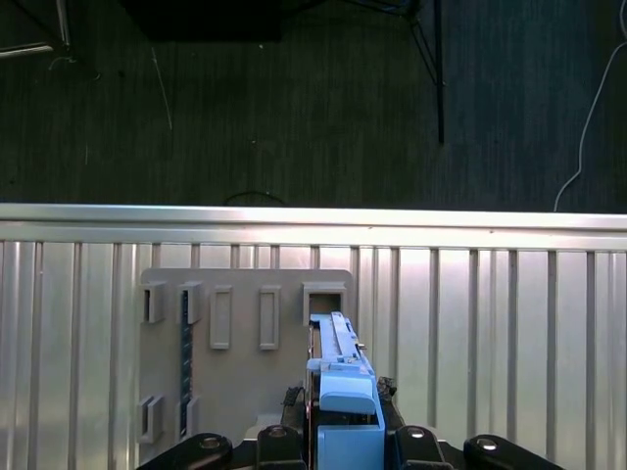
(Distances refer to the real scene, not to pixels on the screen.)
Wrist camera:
distance from the spot at [144, 73] to the spot at [30, 42] is roughly two hundred ninety millimetres
The camera's distance to the spot at [30, 42] comes out to one thousand twenty-four millimetres.
Between the spot at [107, 201] and the spot at [134, 70], the distance is four hundred twenty-two millimetres.
distance from the spot at [56, 291] to the spot at [284, 166] is roughly eight hundred seventy-seven millimetres
The spot at [56, 291] has a depth from the camera of three hundred eighty-two millimetres.
In camera coordinates, the spot at [134, 70] has a depth of one thousand two hundred ten millimetres.
The spot at [107, 201] appears at a camera distance of one thousand one hundred ninety-eight millimetres.
